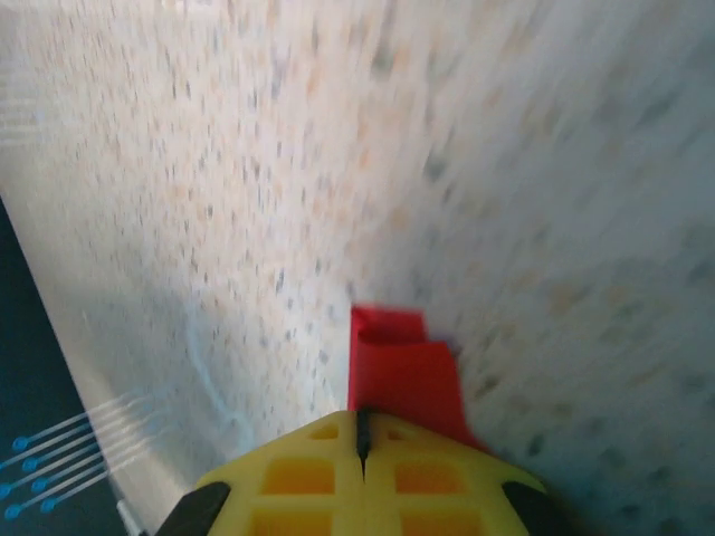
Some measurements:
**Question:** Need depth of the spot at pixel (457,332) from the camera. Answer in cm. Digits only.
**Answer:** 6.9

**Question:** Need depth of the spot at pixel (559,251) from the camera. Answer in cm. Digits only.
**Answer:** 5.3

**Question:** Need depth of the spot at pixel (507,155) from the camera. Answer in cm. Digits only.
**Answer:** 5.4

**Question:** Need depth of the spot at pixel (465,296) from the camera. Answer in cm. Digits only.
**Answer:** 6.6

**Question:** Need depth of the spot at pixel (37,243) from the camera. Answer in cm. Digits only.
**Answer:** 45.2

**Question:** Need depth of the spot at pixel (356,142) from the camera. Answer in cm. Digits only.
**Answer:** 7.2

